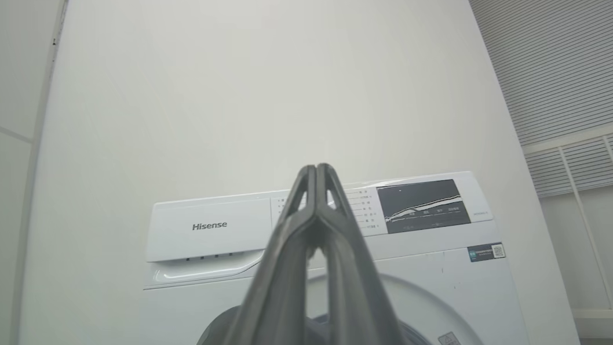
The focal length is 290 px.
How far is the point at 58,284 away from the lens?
3.012ft

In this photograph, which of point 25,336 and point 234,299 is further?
point 25,336

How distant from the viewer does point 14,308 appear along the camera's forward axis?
35.05 inches

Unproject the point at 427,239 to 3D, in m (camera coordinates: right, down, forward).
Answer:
(0.214, 0.117, 0.499)

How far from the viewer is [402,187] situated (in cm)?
54.4

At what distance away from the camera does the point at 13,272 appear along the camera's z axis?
2.942ft

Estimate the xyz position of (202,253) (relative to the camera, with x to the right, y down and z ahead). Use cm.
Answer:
(-16.2, 12.7, 46.6)

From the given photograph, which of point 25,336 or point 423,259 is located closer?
point 423,259

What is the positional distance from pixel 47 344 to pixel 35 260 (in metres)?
0.26

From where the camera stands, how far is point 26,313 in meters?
0.90

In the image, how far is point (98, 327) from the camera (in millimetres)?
897

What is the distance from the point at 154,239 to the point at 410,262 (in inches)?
16.40

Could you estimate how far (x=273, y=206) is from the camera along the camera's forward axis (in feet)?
1.67

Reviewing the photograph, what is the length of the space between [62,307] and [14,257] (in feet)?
0.70

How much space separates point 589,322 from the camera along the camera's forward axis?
1.41m

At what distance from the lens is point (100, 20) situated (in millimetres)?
1058

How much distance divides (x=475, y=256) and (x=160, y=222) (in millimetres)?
529

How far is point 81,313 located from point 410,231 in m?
1.01

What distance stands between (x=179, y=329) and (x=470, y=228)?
1.650ft

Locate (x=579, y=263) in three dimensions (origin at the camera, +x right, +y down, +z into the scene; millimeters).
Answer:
(1463, 495, 1423)
